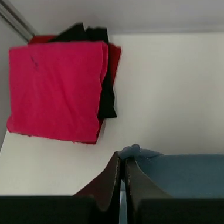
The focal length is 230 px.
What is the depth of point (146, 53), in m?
0.472
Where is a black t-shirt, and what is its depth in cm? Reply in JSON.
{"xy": [106, 98], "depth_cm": 42.3}
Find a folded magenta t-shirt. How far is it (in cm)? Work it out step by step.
Pixel: (56, 92)
Edges: (55, 139), (58, 42)
Span in pixels = sqrt((58 - 55)^2 + (139 - 42)^2) = 97 px
Real span ≈ 17.4 cm
Depth = focal length * real span / span in pixels = 230 * 17.4 / 97 = 41.3 cm
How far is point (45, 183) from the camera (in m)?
0.454
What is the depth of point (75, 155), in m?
0.452
